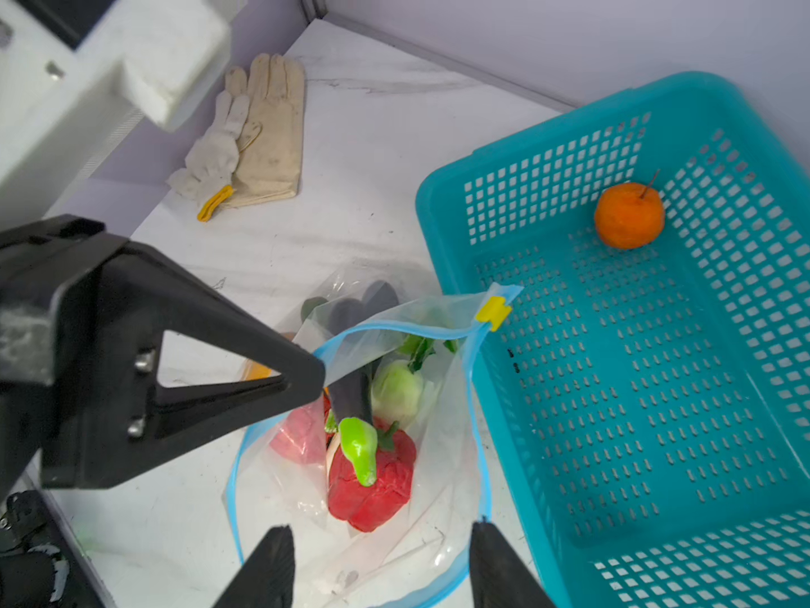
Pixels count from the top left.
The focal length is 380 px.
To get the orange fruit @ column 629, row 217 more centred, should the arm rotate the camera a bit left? no
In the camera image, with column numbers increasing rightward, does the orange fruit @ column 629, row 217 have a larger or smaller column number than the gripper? larger
